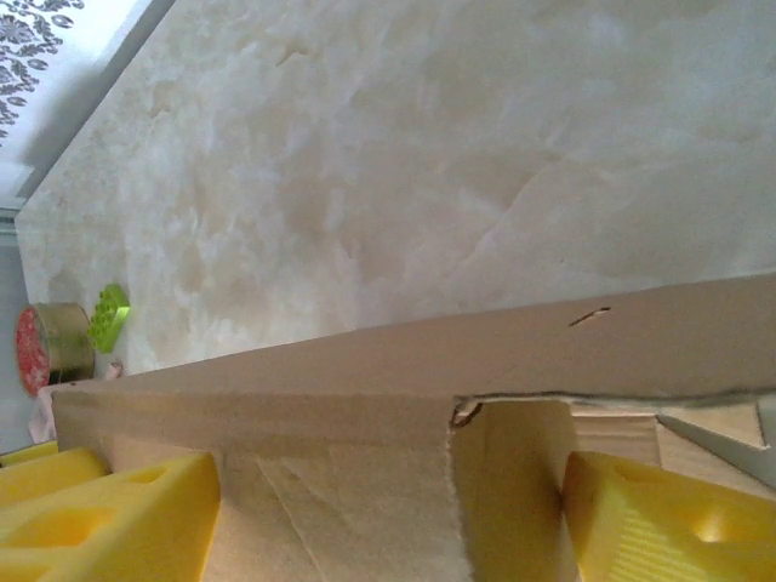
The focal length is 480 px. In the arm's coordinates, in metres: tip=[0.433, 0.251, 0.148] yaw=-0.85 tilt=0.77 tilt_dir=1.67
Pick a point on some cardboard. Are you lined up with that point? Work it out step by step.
Cardboard: pixel (367, 467)
Where the gripper would land if lowered straight down: (391, 476)
Error right in the image ≈ 0.006 m, after correcting for the viewing angle (in raw pixels, the point is left of the landing spot)
Error up in the image ≈ 0.008 m
Image right, in the arm's axes = (cos(yaw), sin(yaw)) = (cos(-0.85), sin(-0.85)) = (0.660, -0.751)
Image up, in the arm's axes = (-sin(yaw), cos(yaw)) = (0.751, 0.660)
Move = error right × image right + error up × image up = 0.006 × (0.660, -0.751) + 0.008 × (0.751, 0.660) = (0.010, 0.001) m
Target = tip + move = (0.433, 0.251) + (0.010, 0.001) = (0.443, 0.252) m
Distance to move = √(0.010² + 0.001²) = 0.010 m
Lined up (within 0.02 m)? 0.010 < 0.02, so yes
